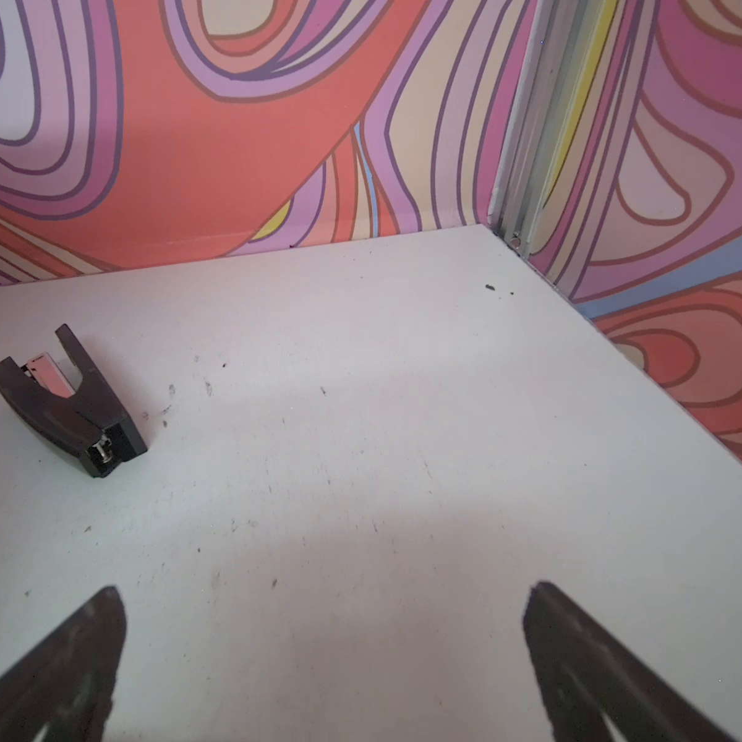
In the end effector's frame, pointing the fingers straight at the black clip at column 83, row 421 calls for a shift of 13.3 centimeters left and 3.3 centimeters down.
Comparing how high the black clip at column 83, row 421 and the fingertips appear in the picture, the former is higher.
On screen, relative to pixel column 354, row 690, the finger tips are higher.
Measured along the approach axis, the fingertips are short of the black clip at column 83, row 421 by 12.2 centimeters.
